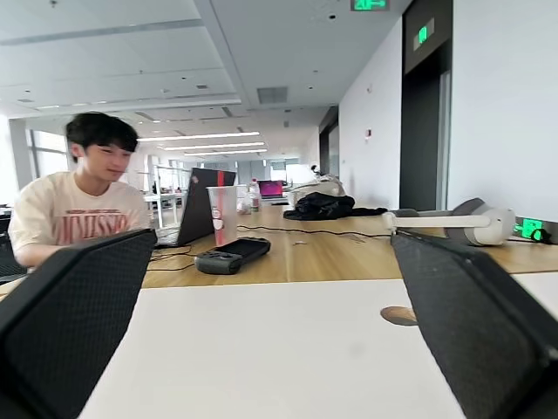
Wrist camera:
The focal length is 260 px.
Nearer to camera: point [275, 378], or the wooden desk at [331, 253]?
Point [275, 378] is nearer.
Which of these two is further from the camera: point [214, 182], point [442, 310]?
Point [214, 182] is further away.
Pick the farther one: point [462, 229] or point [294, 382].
Point [462, 229], it's more distant.
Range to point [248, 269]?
It's 22.8 in away.
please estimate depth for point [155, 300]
Approximately 17.4 in.
